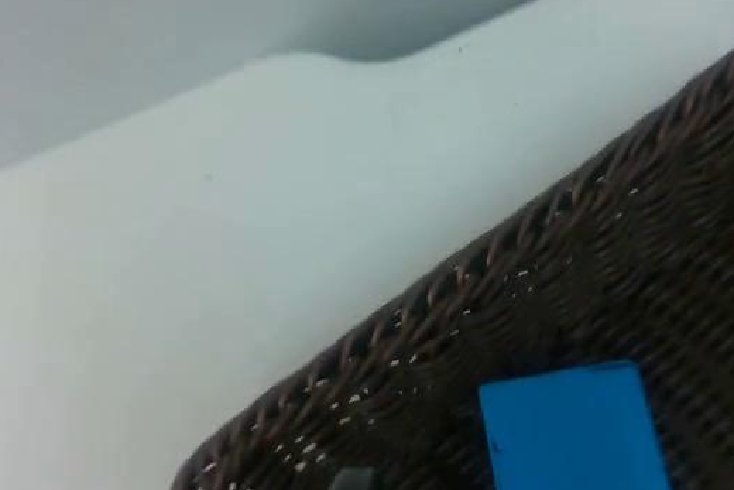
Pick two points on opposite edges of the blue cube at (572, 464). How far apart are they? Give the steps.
True size ≈ 5.0 cm
Edges: (493, 479), (660, 448)
Size in pixels = sqrt((660 - 493)^2 + (479 - 448)^2) = 170 px
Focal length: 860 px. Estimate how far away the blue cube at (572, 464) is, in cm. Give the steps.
Depth = focal length * true size / size in pixels = 860 * 5.0 / 170 = 25.3 cm
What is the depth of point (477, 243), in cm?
28.0
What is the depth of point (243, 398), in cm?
34.4
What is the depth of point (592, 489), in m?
0.253
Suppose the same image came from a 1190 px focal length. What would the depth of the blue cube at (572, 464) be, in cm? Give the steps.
Depth = focal length * true size / size in pixels = 1190 * 5.0 / 170 = 35.0 cm
